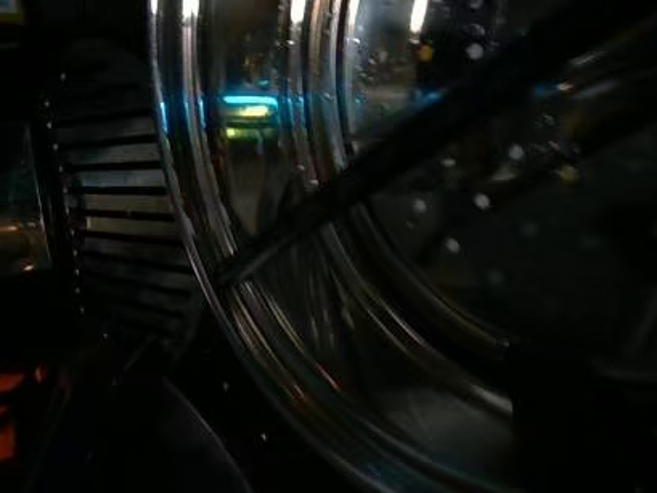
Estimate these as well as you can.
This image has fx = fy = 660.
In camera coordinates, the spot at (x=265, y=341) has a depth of 18.9 cm.
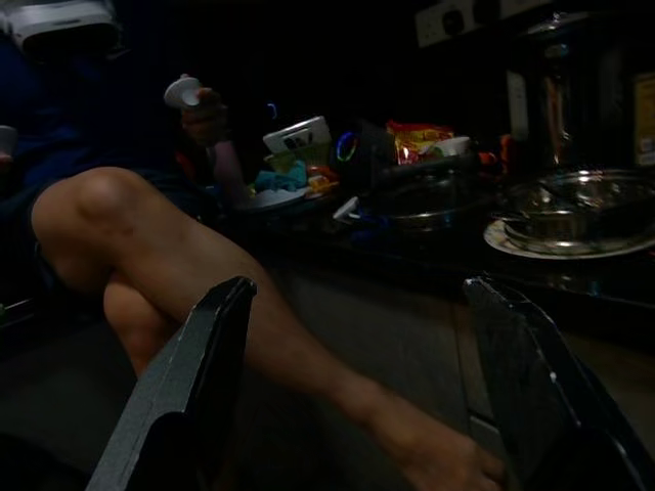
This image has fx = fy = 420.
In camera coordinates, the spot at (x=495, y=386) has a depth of 9.2 cm.
